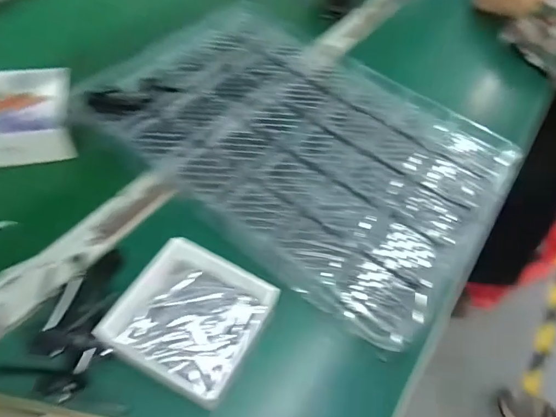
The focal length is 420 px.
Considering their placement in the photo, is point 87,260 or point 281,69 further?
point 281,69

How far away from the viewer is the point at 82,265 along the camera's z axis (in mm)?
400

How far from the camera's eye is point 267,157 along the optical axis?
1.530 ft

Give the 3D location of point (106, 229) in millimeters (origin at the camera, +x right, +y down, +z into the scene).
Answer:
(-167, 20, 425)

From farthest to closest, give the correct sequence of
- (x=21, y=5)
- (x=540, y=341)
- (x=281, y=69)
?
1. (x=540, y=341)
2. (x=21, y=5)
3. (x=281, y=69)

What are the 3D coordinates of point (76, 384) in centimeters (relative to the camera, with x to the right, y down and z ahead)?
(-15.5, 13.7, 34.4)

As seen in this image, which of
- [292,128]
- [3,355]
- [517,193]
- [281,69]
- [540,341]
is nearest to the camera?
[3,355]

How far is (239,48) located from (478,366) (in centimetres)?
99.5

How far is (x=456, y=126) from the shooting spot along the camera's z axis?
0.500 meters

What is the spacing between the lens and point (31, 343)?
357 mm

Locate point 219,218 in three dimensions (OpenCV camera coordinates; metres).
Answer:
(-0.056, 0.009, 0.412)

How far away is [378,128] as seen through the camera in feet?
1.650

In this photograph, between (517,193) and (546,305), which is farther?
(546,305)

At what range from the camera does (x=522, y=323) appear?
1.096 m

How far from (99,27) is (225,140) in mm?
350

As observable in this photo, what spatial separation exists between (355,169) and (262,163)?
0.104m

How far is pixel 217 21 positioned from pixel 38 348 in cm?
45.0

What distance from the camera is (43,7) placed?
0.635 m

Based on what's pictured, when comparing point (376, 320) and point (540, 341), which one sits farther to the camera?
point (540, 341)

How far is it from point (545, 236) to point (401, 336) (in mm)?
843

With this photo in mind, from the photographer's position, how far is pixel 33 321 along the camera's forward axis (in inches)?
14.35

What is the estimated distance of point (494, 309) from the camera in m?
1.106

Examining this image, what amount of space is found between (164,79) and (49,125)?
14.3 cm
